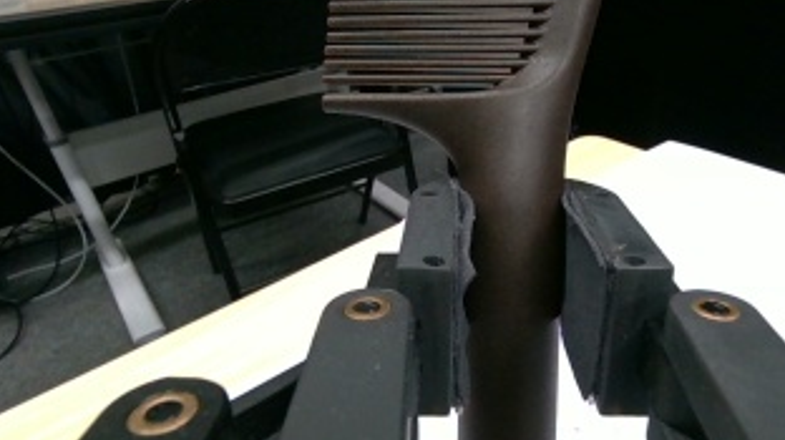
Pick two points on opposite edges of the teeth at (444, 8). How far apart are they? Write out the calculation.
Real span ≈ 4.0 cm
Endpoints: (330, 8), (549, 8)
Span in the image = 549 - 330 = 219 px
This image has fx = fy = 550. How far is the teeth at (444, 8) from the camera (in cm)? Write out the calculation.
Distance from the camera = focal length * real span / span in the image = 550 * 4.0 / 219 = 10.0 cm
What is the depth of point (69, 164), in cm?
128.2
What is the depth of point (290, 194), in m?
1.043
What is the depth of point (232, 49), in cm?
90.0
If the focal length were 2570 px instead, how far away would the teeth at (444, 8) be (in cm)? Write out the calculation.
Distance from the camera = focal length * real span / span in the image = 2570 * 4.0 / 219 = 46.9 cm
